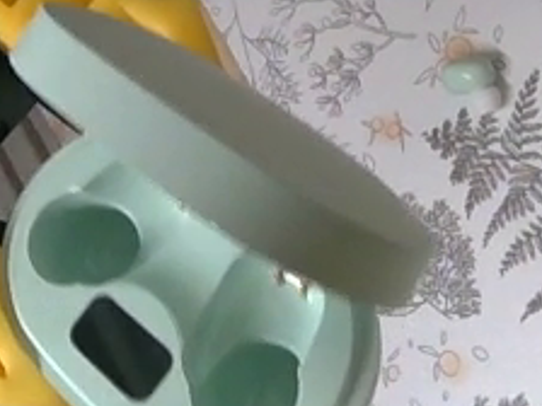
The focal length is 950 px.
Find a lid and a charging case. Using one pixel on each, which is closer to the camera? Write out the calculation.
Lid: pixel (243, 163), depth ≈ 9.5 cm
Charging case: pixel (206, 257), depth ≈ 12.7 cm
Compare the depths: 9.5 < 12.7
Closer to the camera: lid
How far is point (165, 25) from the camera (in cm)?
14.9
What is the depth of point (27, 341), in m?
0.130
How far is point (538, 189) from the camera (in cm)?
34.5
